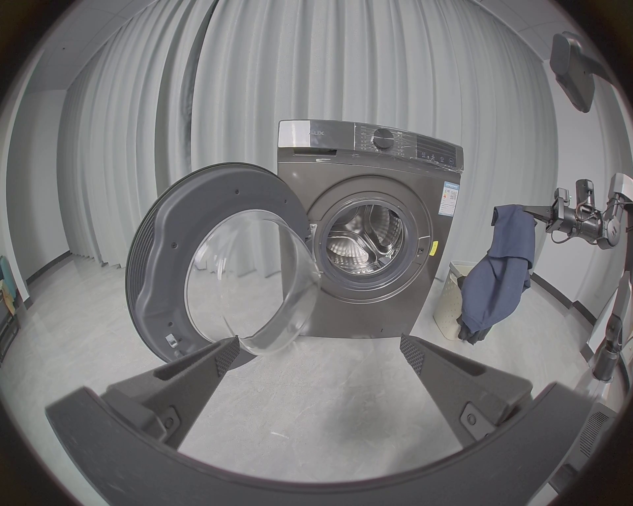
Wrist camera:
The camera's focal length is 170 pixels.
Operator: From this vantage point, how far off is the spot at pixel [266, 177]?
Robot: 301 mm
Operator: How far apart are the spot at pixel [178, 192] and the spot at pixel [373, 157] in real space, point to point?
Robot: 460 mm
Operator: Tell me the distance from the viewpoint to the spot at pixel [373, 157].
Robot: 428 mm
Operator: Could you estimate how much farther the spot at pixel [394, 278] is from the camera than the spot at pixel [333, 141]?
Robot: 178 mm
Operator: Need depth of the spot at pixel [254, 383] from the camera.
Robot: 517 mm
